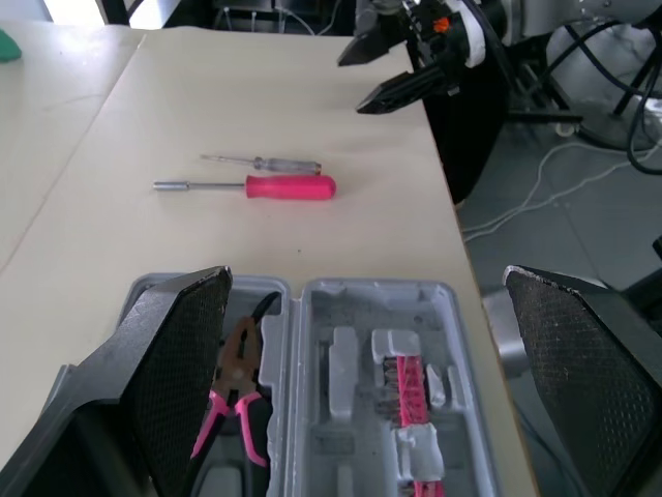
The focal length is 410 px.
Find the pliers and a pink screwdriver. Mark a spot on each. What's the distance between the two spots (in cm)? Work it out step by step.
Pliers: at (233, 393), depth ≈ 25.9 cm
Pink screwdriver: at (300, 186), depth ≈ 38.2 cm
Gap across the image ≈ 15.3 cm
Depth gap = 38.2 - 25.9 = 12.3 cm
Total distance = √(gap across the image² + depth gap²) = √(15.3² + 12.3²) = 19.6 cm
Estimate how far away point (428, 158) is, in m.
0.445
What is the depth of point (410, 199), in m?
0.408
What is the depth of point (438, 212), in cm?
40.0
